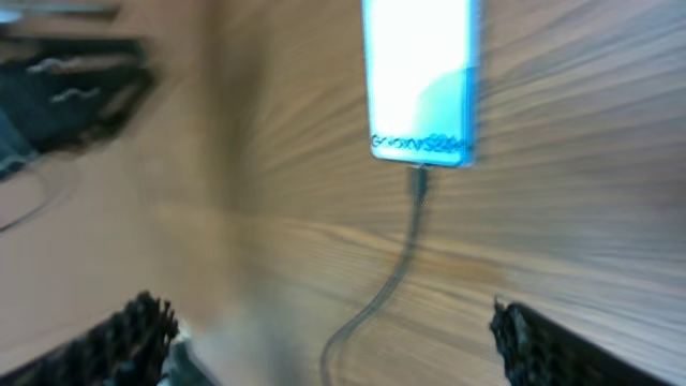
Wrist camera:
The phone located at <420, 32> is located 175 mm from the end effector's fingertips.
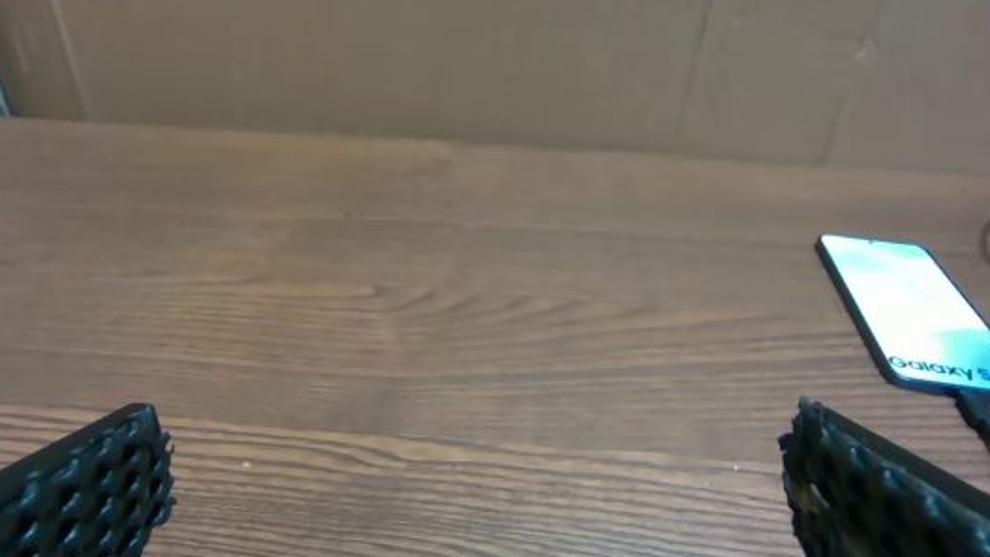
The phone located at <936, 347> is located 387 mm from the end effector's fingertips.
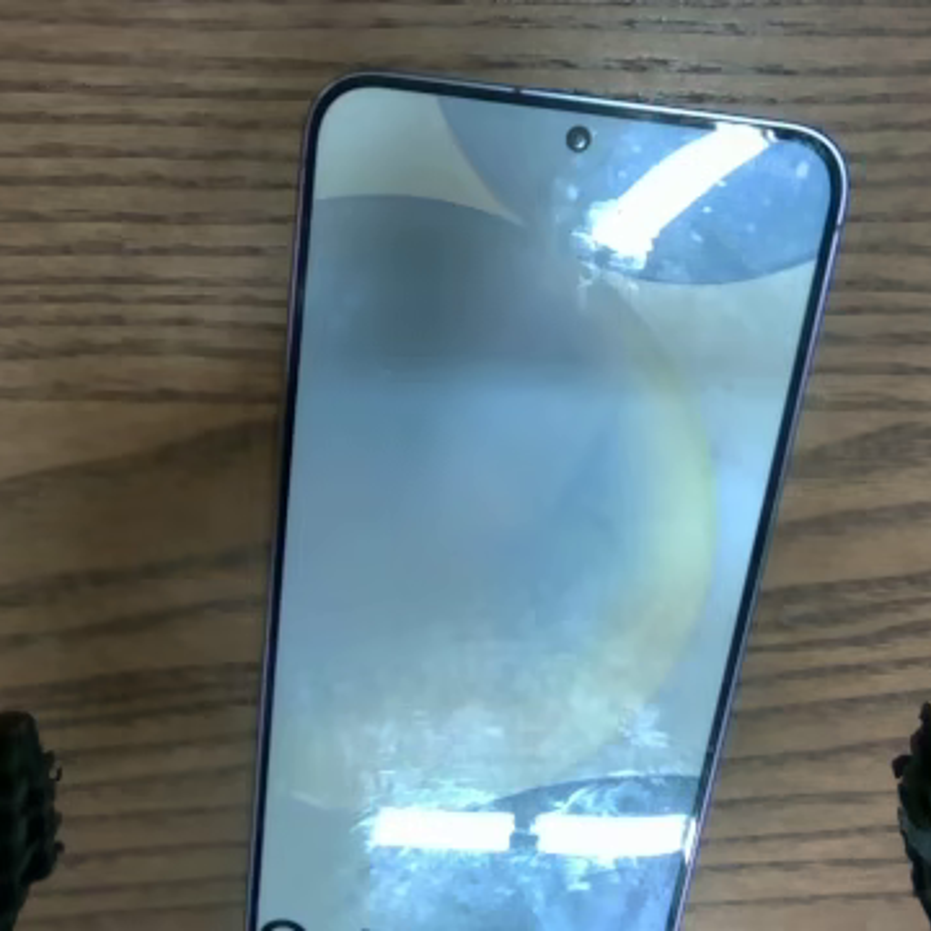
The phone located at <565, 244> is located 71 mm from the end effector's fingertips.
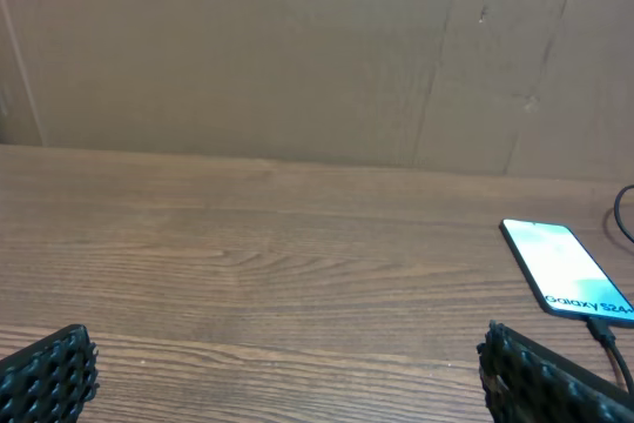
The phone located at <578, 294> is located 384 mm from the end effector's fingertips.
